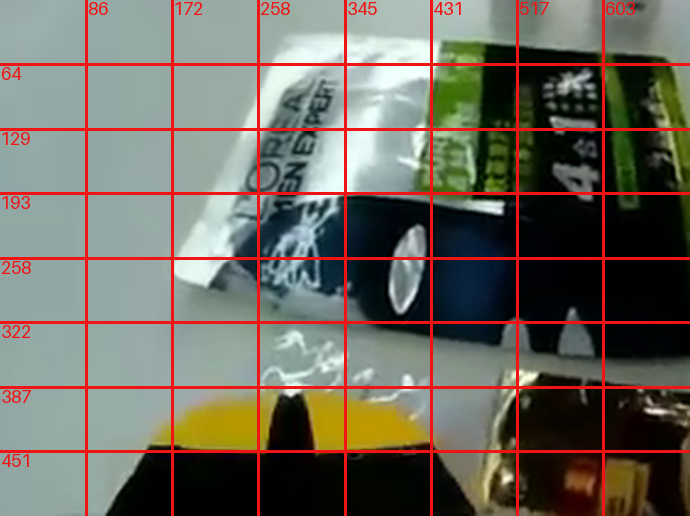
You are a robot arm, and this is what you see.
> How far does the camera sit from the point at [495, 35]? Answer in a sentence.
That's 0.188 m.
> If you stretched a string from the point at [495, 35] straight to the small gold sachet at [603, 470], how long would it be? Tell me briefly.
Around 0.161 m.
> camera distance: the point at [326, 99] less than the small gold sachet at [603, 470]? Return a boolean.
false
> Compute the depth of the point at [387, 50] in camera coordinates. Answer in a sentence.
The camera is 0.185 m from the point at [387, 50].
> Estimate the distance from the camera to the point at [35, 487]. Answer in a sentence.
The camera is 0.122 m from the point at [35, 487].
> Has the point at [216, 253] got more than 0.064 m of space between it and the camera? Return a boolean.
true
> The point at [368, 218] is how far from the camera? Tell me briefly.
0.149 m or so.
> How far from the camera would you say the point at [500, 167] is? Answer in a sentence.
I'd say 0.152 m.
